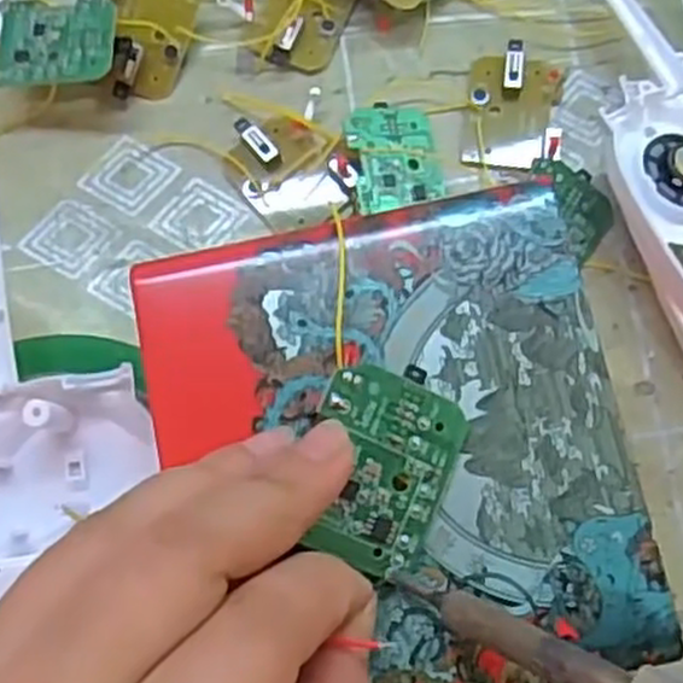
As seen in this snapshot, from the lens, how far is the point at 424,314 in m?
0.22

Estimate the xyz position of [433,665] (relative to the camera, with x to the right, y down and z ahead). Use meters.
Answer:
(0.020, 0.071, 0.200)

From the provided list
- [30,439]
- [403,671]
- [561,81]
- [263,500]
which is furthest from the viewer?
[561,81]

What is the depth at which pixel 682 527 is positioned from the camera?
0.962 ft

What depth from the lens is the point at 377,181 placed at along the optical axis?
1.034ft

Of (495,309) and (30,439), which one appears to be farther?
(30,439)

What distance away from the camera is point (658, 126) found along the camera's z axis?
1.009ft

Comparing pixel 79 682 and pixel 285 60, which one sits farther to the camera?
pixel 285 60

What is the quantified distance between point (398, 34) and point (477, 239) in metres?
0.15

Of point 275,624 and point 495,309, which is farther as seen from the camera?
point 495,309

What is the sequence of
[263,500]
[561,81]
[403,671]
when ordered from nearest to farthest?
[263,500] → [403,671] → [561,81]

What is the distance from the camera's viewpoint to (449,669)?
20.0cm

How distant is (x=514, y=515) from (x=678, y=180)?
5.63 inches

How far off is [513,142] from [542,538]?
166 mm

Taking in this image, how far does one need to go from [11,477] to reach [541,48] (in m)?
0.23

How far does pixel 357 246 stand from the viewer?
223 mm

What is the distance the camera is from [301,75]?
33.7cm

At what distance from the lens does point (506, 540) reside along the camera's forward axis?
0.20m

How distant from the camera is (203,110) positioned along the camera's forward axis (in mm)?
336

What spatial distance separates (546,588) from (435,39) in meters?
0.22

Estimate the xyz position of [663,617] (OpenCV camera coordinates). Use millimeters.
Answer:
(71, 61, 199)

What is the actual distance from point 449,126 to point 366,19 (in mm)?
52

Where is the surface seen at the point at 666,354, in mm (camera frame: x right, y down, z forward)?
(110, 4, 305)
